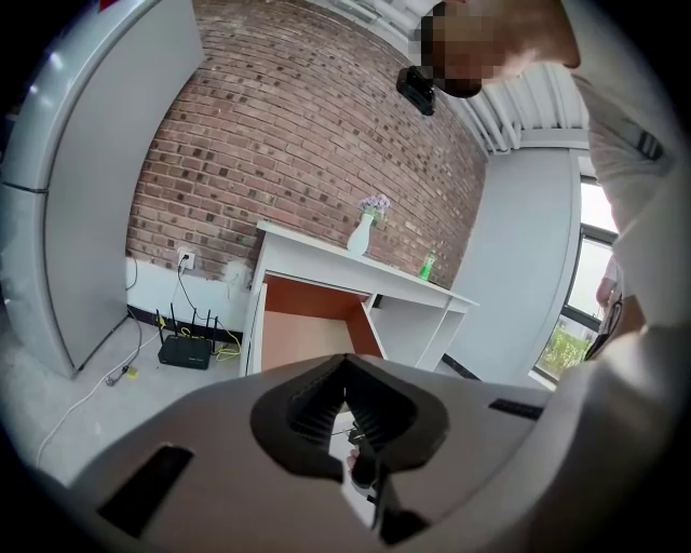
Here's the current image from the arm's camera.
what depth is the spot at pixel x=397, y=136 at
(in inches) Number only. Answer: 35.8
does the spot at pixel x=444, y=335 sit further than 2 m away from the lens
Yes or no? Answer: no
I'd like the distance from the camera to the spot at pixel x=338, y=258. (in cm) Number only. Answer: 37.2
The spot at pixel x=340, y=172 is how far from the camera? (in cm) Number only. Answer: 85.2
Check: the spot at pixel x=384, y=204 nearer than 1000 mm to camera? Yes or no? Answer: yes
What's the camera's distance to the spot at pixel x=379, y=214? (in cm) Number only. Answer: 82.0
